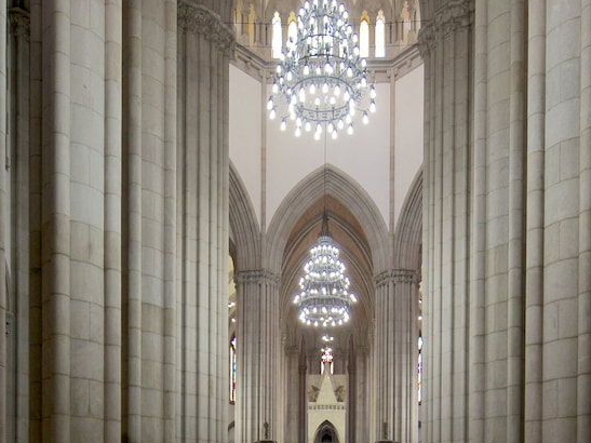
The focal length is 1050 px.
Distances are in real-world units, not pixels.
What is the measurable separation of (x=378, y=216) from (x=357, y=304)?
791 inches

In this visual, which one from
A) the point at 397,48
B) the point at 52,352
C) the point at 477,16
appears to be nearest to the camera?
the point at 52,352

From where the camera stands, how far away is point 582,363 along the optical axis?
49.6 feet

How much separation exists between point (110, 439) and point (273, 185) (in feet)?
101

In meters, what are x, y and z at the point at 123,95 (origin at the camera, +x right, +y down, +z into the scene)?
(-3.25, -2.38, 19.97)

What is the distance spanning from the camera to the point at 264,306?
4648cm

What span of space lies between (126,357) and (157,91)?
5.35m

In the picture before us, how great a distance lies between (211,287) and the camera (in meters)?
28.3

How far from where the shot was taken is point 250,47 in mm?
44539

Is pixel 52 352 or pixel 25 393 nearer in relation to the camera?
pixel 52 352

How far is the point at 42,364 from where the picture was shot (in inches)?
599

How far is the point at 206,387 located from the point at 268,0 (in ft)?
74.1

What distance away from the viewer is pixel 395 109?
45524 mm

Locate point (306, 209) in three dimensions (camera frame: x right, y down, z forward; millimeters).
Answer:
(493, -563, 47577)

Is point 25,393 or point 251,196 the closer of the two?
point 25,393

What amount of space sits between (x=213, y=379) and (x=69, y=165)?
45.0 ft

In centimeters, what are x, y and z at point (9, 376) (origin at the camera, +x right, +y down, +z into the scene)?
(-643, 348, 2372)

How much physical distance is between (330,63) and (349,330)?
42.9 metres

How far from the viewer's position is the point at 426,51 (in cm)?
3014

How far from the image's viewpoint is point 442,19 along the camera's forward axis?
29.2 meters

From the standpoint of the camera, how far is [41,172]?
1579 cm

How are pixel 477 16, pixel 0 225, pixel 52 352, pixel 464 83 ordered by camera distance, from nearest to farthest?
pixel 0 225 → pixel 52 352 → pixel 477 16 → pixel 464 83

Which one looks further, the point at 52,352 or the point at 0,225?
the point at 52,352
